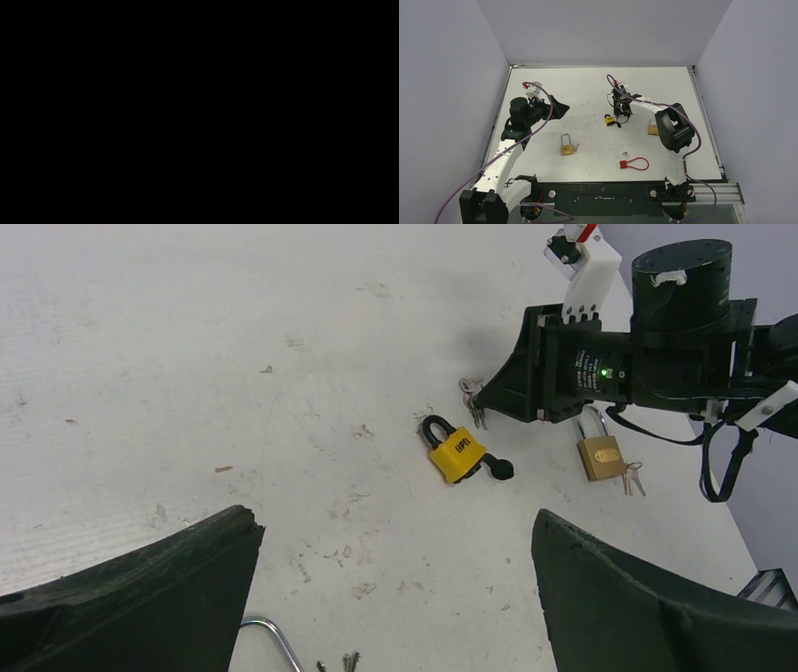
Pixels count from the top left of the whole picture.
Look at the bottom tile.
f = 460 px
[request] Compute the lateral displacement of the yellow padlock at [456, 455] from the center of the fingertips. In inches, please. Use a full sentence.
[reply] Relative to the jaws, the side-to-side position of the yellow padlock at [456, 455] is 1.9 in right.
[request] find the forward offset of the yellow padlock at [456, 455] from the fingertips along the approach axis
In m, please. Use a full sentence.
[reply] Moving straight along its axis, the tool tip reaches the level of the yellow padlock at [456, 455] after 0.190 m.
